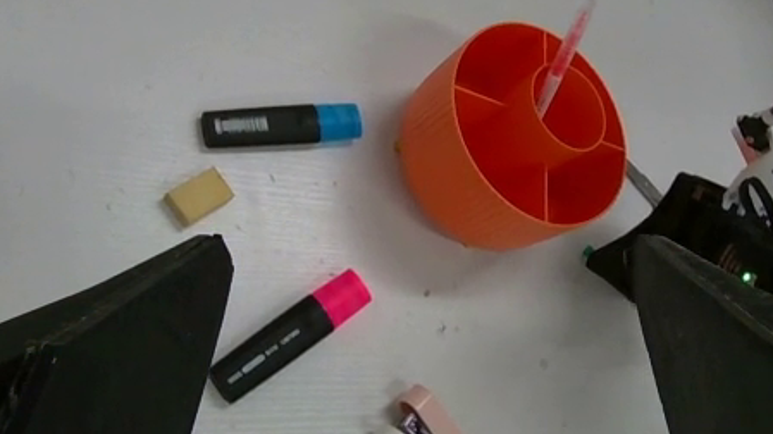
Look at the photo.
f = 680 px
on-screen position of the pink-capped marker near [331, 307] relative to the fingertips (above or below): below
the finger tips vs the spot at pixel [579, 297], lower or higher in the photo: higher
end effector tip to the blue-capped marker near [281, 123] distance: 30.6 centimetres
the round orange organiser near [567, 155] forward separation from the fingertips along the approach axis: 19.7 centimetres
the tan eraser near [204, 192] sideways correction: left by 14.1 centimetres
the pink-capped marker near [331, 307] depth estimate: 40.7 centimetres
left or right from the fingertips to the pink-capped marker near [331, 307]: left
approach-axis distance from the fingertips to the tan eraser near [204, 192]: 15.9 centimetres
